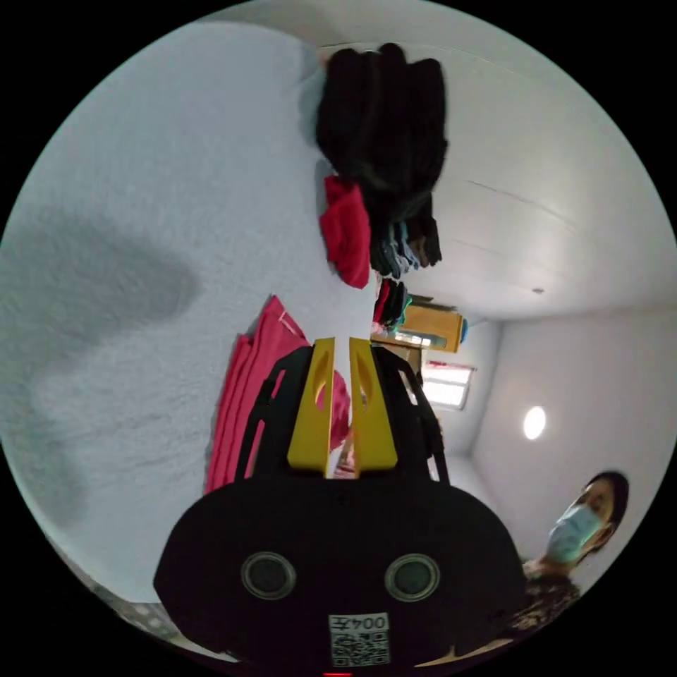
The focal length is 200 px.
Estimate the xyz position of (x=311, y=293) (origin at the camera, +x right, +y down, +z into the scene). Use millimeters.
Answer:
(-46, -78, 301)

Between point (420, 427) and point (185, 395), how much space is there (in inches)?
6.09

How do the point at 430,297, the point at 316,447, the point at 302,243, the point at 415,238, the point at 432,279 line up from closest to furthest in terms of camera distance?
1. the point at 316,447
2. the point at 302,243
3. the point at 415,238
4. the point at 432,279
5. the point at 430,297

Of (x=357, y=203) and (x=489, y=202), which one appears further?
(x=489, y=202)

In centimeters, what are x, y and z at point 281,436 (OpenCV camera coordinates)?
(-2.2, 3.4, 6.8)

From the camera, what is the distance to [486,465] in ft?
8.125

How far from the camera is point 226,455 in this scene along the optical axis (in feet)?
0.526

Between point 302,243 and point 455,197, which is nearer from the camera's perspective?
point 302,243

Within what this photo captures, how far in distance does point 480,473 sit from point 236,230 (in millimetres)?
4223

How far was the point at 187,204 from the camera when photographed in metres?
0.085

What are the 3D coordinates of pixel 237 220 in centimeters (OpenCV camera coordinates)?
(-8.5, -10.1, 13.1)

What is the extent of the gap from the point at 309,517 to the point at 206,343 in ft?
0.466

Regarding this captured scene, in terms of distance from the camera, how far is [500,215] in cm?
58.9

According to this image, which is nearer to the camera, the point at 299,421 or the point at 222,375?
the point at 299,421

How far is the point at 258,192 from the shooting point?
140 mm

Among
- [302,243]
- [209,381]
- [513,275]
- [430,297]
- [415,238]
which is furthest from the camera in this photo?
[430,297]

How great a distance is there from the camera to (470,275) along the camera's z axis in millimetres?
1360

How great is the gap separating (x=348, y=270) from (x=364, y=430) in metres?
0.324

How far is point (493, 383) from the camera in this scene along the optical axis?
293.0 centimetres

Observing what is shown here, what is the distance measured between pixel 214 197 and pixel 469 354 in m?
3.814

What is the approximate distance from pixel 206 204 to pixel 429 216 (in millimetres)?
626

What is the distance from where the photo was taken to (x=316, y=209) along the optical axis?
25.0 cm

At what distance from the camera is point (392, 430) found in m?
0.070
